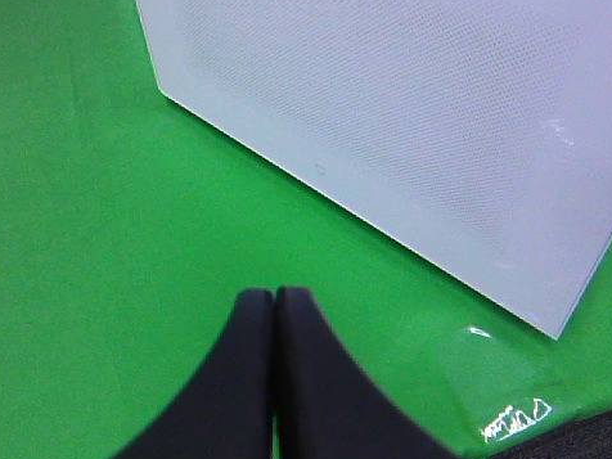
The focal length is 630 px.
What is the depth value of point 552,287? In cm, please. 34.4 cm, roughly.
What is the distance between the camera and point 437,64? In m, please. Roughly 0.296 m from the viewpoint.
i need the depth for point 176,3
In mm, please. I'd say 416 mm.
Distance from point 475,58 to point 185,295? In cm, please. Somewhere around 23.2 cm.
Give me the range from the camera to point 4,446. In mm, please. Roughly 358 mm.
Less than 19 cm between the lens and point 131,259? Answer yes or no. no
